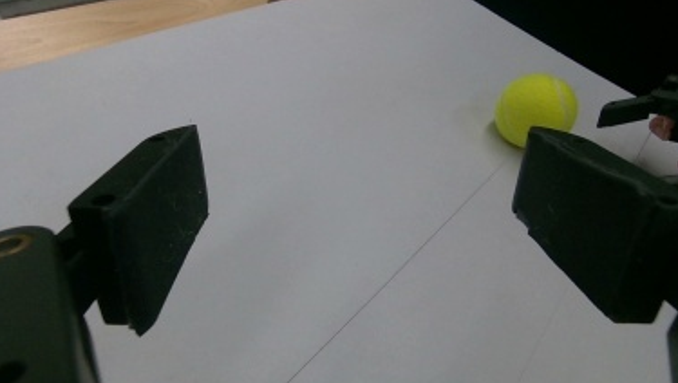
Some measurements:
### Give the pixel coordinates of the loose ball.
(536,109)

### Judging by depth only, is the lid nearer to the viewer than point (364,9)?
lid not found

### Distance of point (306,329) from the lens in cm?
21.9

